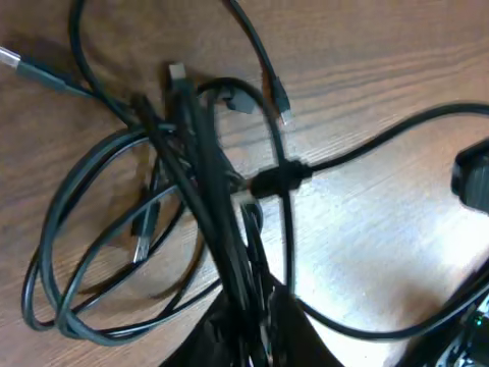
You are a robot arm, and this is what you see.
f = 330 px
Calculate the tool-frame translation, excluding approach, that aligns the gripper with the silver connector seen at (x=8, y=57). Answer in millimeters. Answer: 97 mm left, 61 mm up
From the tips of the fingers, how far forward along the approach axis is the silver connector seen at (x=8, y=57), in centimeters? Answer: 6.2 cm
